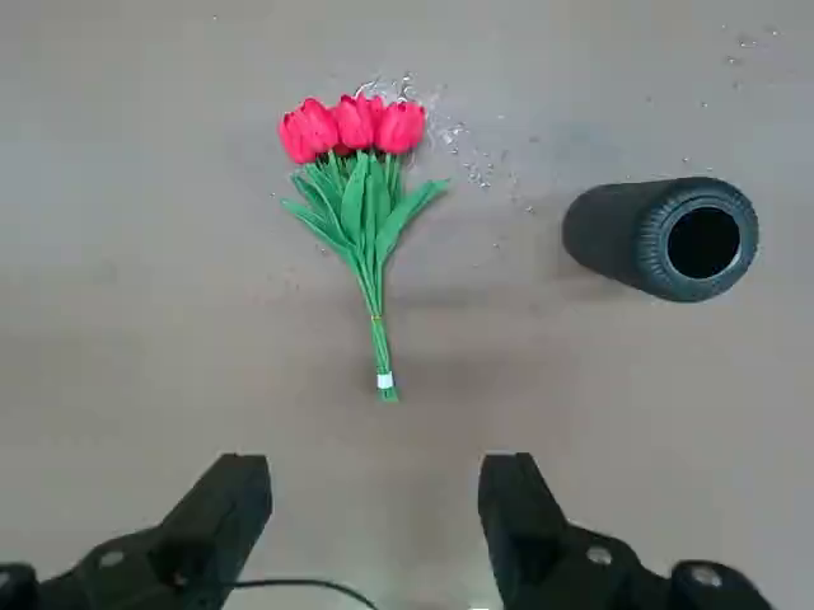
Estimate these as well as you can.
the red tulip at (400, 132), width

Roughly 4.4 centimetres

